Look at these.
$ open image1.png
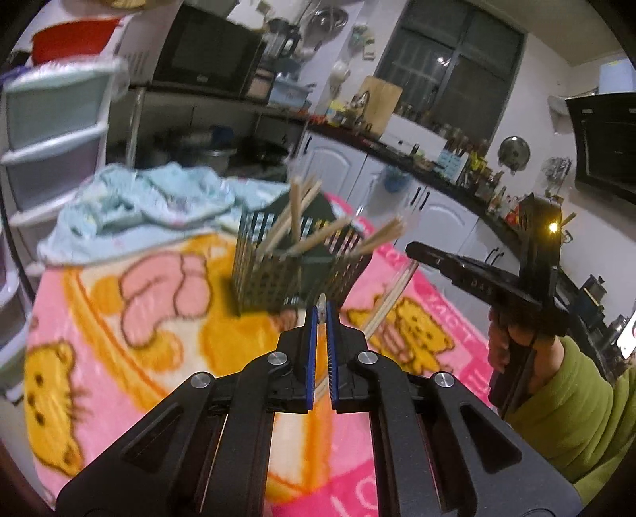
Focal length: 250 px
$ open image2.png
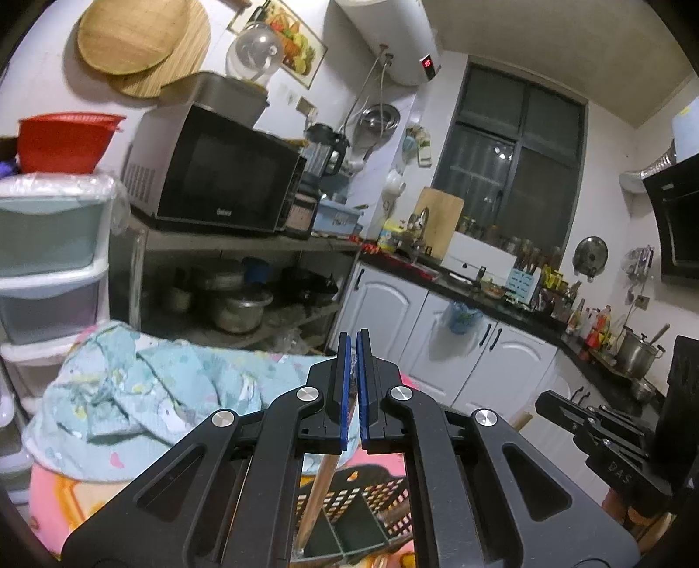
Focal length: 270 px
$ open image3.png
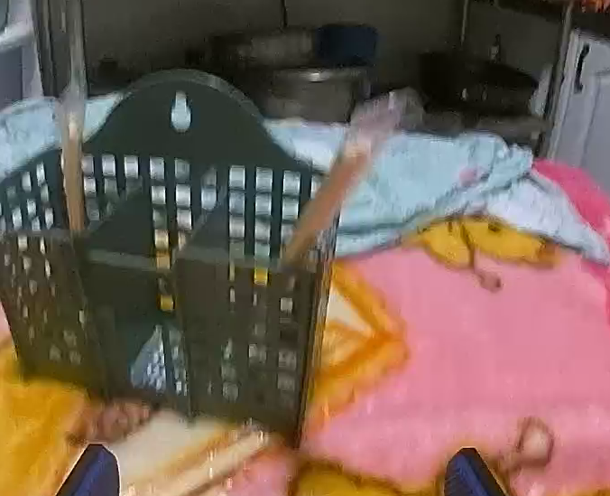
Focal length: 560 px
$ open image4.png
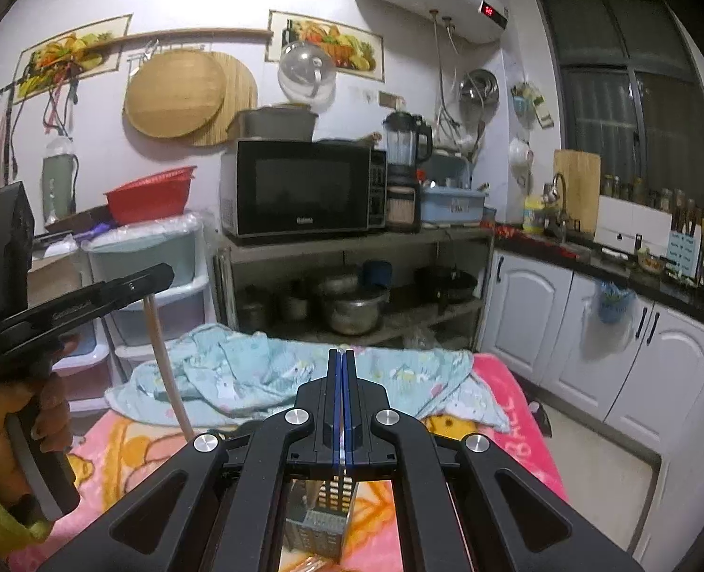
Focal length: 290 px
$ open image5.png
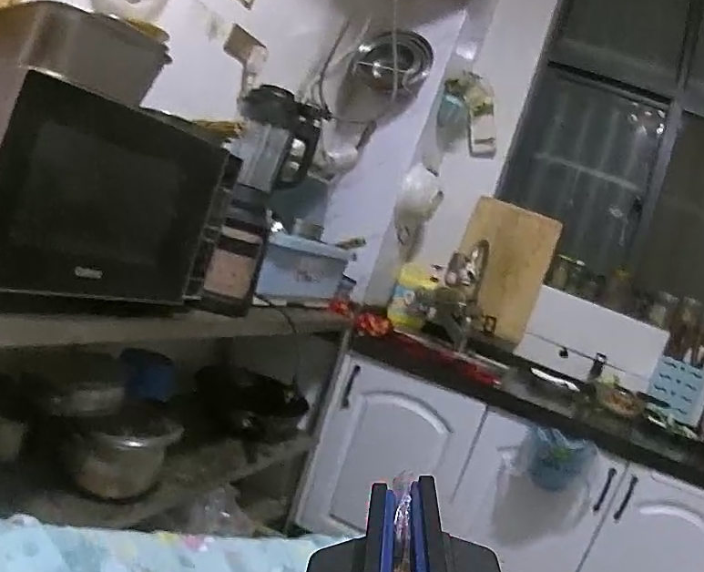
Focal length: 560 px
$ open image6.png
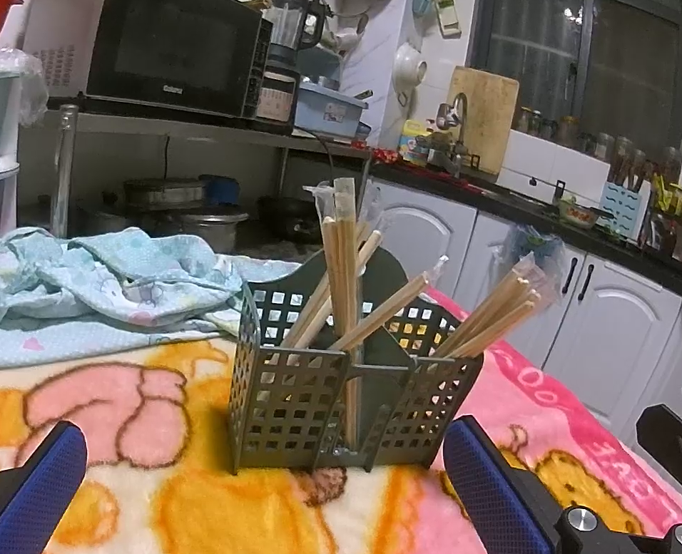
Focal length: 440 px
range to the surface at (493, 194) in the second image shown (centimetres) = 178
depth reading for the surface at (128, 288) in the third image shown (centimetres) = 25
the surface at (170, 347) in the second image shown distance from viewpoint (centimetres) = 39
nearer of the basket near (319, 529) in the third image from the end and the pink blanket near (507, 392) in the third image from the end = basket
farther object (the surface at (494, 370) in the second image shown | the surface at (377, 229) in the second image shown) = surface at (377, 229) in the second image shown
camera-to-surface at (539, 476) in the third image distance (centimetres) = 26
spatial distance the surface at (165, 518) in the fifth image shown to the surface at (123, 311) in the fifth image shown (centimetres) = 49
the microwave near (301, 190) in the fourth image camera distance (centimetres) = 73
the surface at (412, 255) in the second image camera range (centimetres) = 175
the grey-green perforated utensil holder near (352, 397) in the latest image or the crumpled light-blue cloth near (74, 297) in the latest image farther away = crumpled light-blue cloth
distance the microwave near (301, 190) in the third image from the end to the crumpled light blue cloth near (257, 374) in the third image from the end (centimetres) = 48
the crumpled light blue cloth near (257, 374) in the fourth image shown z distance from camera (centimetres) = 48
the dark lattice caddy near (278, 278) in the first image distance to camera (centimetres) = 30
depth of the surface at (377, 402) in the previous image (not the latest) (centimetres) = 152
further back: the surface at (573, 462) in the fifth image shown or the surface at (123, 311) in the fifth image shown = surface at (573, 462) in the fifth image shown
